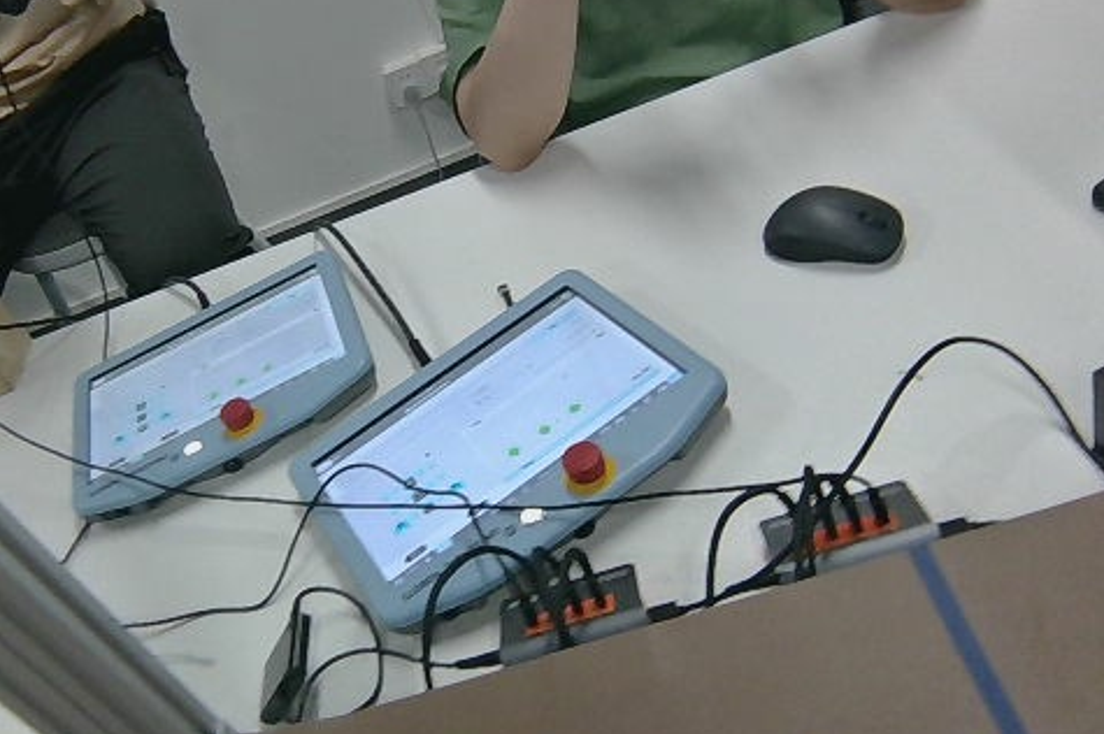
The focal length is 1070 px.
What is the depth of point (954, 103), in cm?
93.0
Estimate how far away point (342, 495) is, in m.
0.817
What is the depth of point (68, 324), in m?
1.279
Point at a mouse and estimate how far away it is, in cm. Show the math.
Location: (823, 224)
Opposite edges: (768, 222), (903, 227)
Size in pixels = sqrt((903 - 768)**2 + (227 - 222)**2) = 135 px
Actual size ~ 10.0 cm
Distance from the camera = focal length * actual size / size in pixels = 1070 * 10.0 / 135 = 79.3 cm
